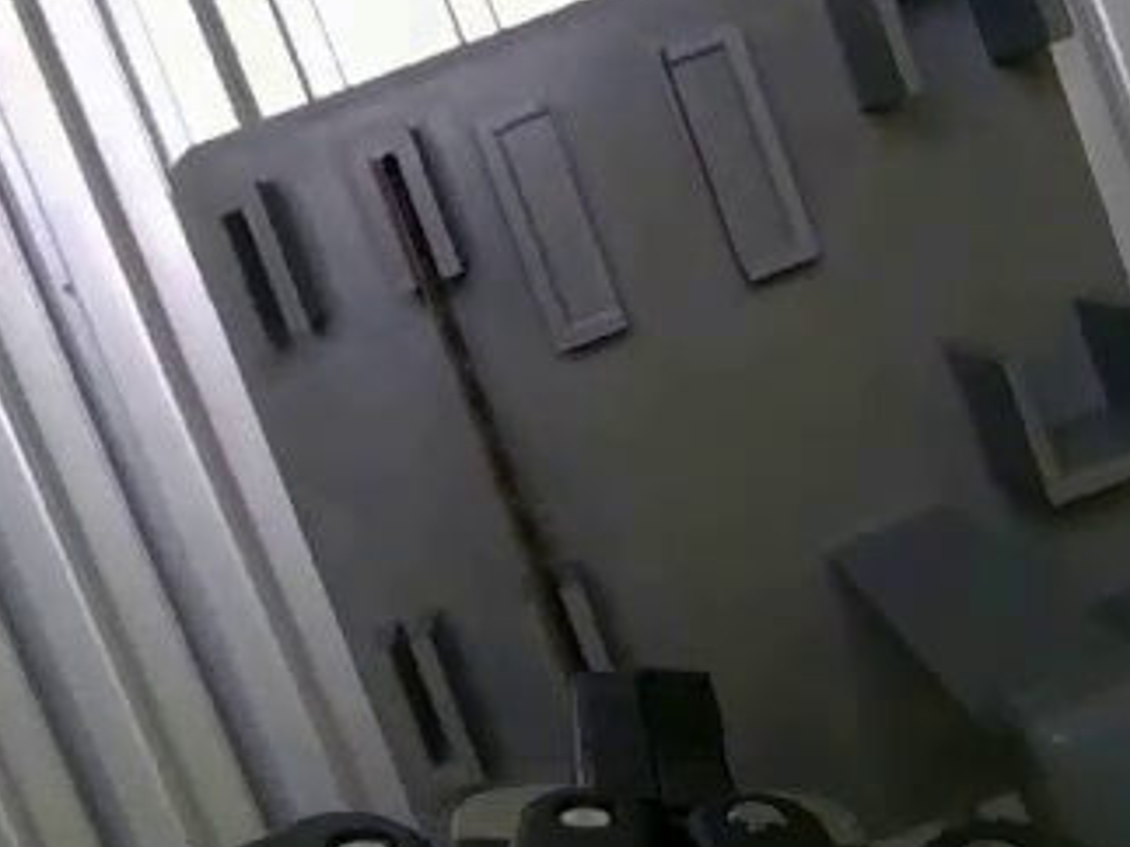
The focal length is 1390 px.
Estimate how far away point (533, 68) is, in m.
0.322
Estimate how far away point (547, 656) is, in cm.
33.1
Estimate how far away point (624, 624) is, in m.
0.332
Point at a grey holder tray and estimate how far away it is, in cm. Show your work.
Position in the image: (736, 208)
Opposite edges: (583, 3), (890, 826)
Apparent size = √((890 - 583)² + (826 - 3)²) = 878 px
True size ≈ 21.4 cm
Distance = focal length × true size / apparent size = 1390 × 21.4 / 878 = 33.9 cm
